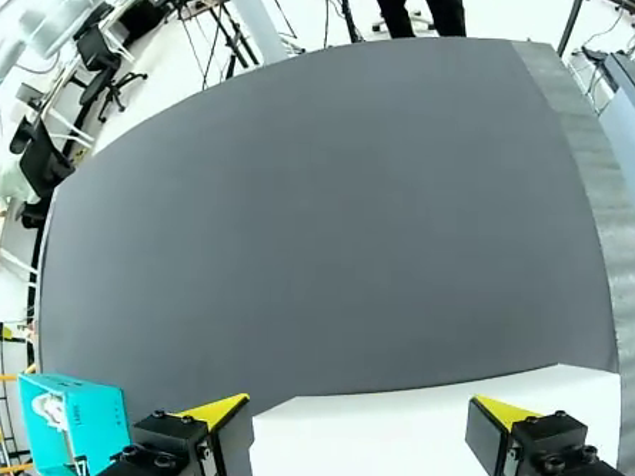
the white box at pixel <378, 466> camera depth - 8 inches
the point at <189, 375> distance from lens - 17 inches
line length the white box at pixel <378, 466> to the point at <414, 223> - 12 inches
